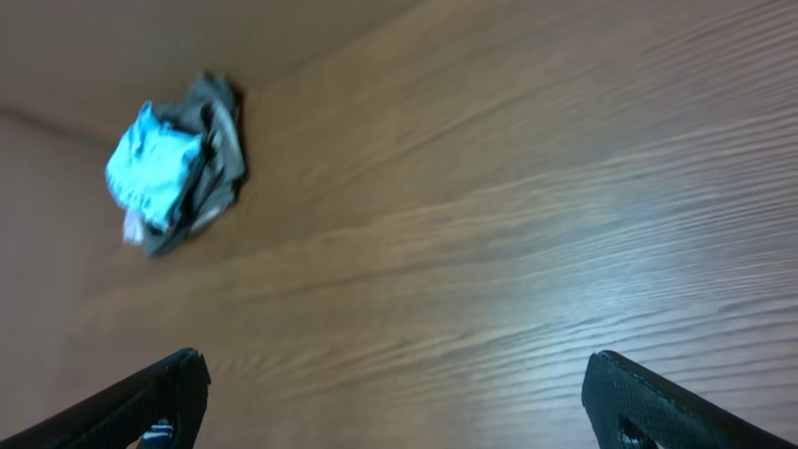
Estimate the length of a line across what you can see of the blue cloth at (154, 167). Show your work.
Actual span ≈ 16.7 cm
Endpoints: (128, 209), (178, 131)
Apparent span = √((178 - 128)² + (209 - 131)²) = 93 px
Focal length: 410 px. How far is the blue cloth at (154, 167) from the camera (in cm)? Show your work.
Depth = focal length · actual span / apparent span = 410 · 16.7 / 93 = 73.6 cm
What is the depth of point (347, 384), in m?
0.488
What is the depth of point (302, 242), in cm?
61.0
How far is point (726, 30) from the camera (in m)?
0.410
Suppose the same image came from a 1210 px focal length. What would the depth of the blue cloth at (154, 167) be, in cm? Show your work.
Depth = focal length · actual span / apparent span = 1210 · 16.7 / 93 = 217.3 cm
